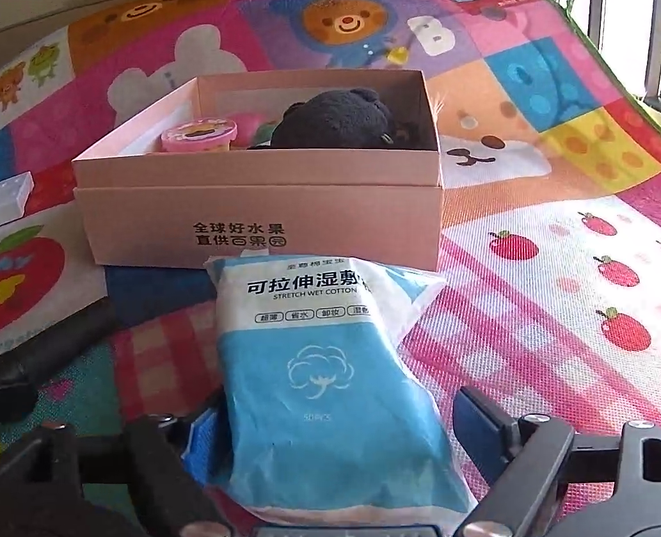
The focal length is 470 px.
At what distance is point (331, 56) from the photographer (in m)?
0.435

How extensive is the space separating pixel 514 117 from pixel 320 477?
42.0 cm

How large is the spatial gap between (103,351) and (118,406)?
39 mm

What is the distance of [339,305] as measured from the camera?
0.441ft

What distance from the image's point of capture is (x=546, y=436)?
0.082 metres

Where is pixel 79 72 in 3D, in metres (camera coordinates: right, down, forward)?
(-0.281, -0.219, 0.450)

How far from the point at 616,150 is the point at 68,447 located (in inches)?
19.06

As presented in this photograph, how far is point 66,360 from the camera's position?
0.195 meters

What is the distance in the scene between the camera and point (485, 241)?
270mm

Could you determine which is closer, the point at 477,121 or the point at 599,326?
the point at 599,326

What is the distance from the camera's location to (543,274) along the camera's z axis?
0.794ft

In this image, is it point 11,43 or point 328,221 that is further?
point 11,43

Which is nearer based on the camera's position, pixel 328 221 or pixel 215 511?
pixel 215 511

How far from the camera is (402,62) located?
0.434 metres

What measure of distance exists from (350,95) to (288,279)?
17.9 centimetres

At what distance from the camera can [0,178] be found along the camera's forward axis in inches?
16.43

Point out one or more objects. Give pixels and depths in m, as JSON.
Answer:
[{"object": "soft blue-and-white cotton-pad packet", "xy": [330, 361], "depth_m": 0.122}]

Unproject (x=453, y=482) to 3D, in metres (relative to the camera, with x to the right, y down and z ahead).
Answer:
(0.029, 0.050, 0.102)
